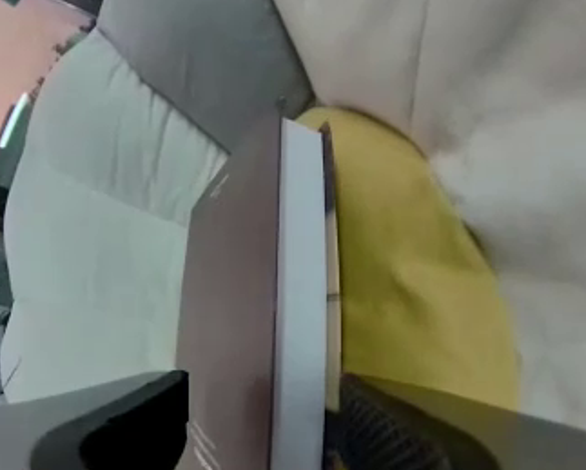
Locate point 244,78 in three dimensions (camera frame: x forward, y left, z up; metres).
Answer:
(0.242, 0.044, 0.150)

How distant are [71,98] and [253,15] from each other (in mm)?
299

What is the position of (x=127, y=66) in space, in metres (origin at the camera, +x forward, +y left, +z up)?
(0.290, 0.209, 0.224)

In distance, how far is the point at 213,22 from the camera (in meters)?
0.212

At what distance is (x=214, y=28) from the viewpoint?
0.705 feet

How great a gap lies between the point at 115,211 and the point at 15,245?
0.685 feet

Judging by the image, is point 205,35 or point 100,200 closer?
point 205,35

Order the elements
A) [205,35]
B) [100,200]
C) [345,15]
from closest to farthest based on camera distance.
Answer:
[345,15] → [205,35] → [100,200]

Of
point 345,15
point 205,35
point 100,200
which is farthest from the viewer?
point 100,200

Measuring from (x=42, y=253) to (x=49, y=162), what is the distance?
0.471 feet

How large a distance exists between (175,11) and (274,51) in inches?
4.52

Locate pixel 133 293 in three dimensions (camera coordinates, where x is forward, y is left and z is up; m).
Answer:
(0.360, 0.234, -0.086)

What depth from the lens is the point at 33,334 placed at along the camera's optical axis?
31.8 cm

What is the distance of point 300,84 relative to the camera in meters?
0.242

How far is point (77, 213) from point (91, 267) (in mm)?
85

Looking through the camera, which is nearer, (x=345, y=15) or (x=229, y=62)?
(x=345, y=15)

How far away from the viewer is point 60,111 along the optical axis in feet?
1.001

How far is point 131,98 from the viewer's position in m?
0.299

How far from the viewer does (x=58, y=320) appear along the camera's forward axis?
331mm

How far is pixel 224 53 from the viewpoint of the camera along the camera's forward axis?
0.229m

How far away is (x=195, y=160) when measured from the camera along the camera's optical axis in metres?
0.321

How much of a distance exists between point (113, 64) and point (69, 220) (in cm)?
23.4
